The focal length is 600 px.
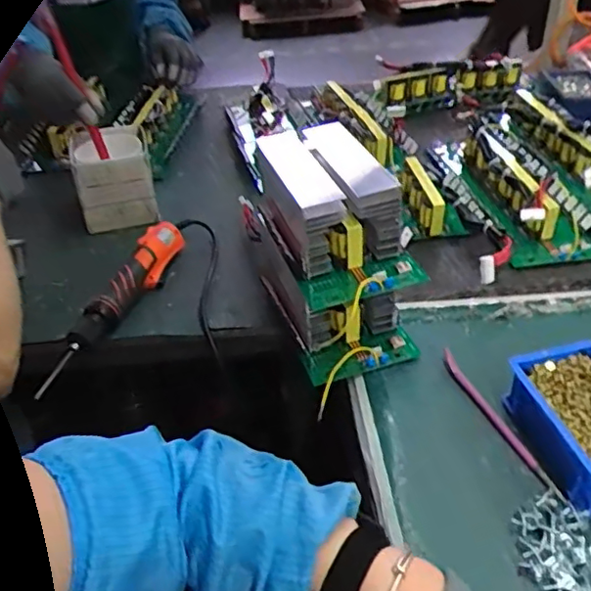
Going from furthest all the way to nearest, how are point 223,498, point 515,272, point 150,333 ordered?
point 515,272, point 150,333, point 223,498

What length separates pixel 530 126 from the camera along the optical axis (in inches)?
41.28

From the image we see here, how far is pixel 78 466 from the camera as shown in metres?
0.349

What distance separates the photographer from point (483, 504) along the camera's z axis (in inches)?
20.01

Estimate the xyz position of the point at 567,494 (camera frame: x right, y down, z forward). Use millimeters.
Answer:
(233, 171, 520)

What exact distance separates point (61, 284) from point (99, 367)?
128 mm

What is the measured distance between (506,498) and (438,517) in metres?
0.060

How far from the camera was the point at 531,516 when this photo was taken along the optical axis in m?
0.496

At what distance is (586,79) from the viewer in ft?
3.807

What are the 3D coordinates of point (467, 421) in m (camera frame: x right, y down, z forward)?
(0.164, 0.120, 0.579)

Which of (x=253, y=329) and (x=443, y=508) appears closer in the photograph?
(x=443, y=508)

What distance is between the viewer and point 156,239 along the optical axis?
2.547 ft

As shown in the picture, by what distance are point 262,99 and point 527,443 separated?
73.3cm

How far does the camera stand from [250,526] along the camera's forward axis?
0.376 metres

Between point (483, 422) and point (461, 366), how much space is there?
0.083 metres

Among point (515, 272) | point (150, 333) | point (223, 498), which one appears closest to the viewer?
point (223, 498)

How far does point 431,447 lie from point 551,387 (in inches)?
4.83

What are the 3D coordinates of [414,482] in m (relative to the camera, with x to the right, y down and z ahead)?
(0.105, 0.165, 0.532)

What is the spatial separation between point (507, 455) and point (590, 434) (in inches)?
2.84

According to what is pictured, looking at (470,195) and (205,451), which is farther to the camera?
(470,195)

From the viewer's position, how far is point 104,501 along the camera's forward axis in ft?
1.139

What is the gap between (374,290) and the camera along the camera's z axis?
583mm

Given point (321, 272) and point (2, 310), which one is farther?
point (321, 272)
